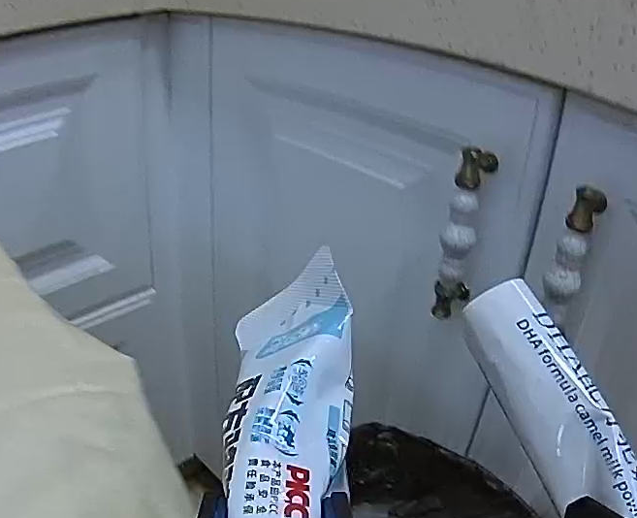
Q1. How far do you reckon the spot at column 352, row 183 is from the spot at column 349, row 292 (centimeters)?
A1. 9.3cm

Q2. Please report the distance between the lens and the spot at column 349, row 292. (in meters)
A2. 0.494m

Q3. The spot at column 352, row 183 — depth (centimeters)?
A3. 45.8cm

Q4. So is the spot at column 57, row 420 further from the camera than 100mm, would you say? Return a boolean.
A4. true

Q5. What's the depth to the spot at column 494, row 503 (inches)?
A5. 16.5in

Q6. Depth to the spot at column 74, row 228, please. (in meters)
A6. 0.578m

